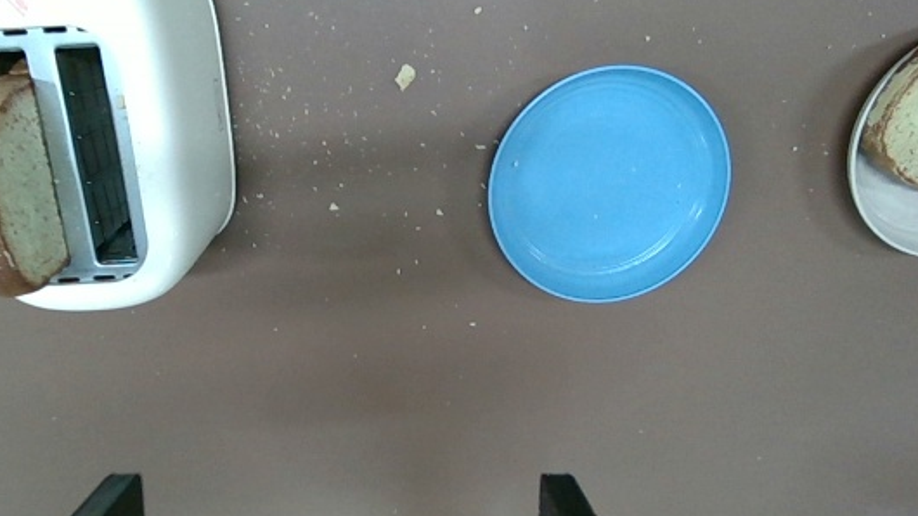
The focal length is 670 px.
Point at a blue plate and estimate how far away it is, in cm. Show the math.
Position in the image: (610, 179)
Endpoints: (520, 272), (696, 96)
Size in the image = √((696 − 520)² + (272 − 96)²) = 249 px
Real size ≈ 19.8 cm
Distance = focal length × real size ÷ size in the image = 670 × 19.8 ÷ 249 = 53.3 cm
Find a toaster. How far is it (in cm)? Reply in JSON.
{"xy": [106, 11], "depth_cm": 36.2}
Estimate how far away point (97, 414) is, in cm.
62.6
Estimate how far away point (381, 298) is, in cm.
59.5
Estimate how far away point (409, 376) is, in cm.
62.1
